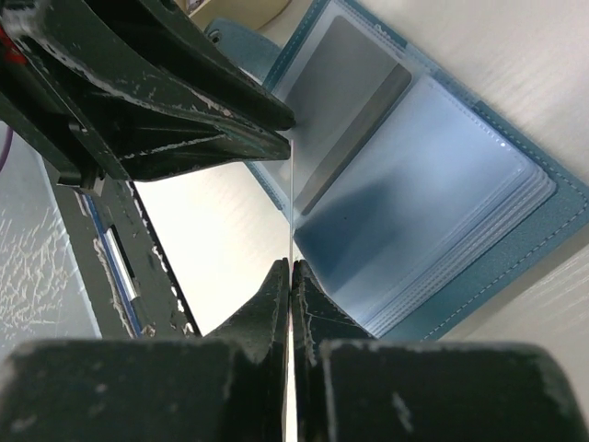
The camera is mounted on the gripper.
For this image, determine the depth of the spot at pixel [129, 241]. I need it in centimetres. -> 32.4cm
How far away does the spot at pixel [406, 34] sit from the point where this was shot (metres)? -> 0.176m
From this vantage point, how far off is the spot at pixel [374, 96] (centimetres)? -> 17.6cm
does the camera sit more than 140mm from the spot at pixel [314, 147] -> Yes
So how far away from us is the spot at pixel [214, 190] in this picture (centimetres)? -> 25.8cm
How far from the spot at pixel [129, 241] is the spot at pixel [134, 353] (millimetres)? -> 314mm
